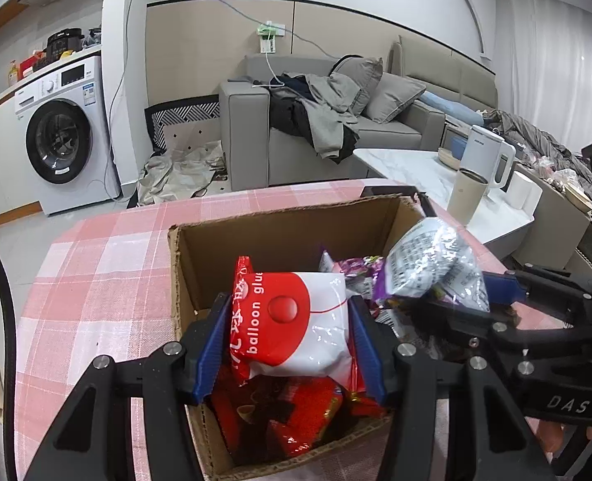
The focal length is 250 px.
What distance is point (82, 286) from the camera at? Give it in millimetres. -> 285 millimetres, roughly.
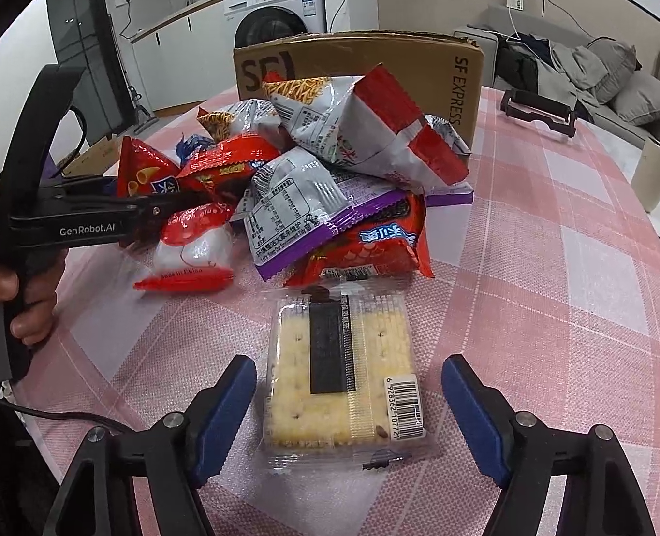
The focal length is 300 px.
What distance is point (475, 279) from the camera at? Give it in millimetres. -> 157 millimetres, roughly.
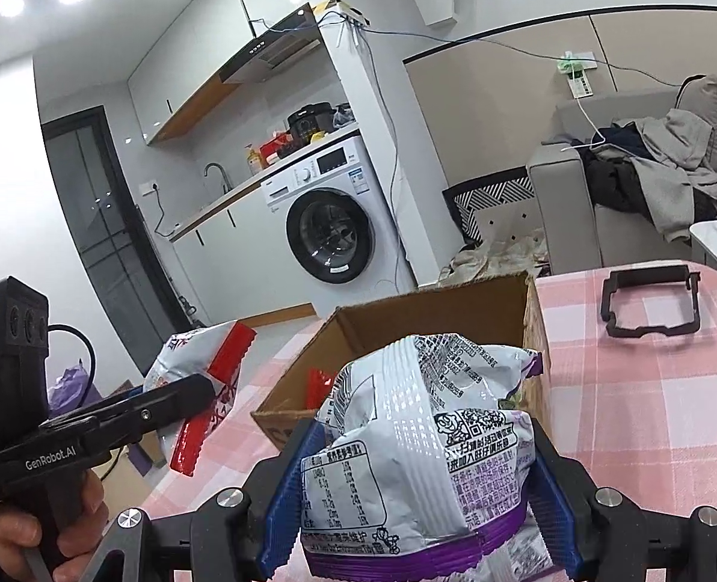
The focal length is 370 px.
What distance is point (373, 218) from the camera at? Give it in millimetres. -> 1856 millimetres, roughly.
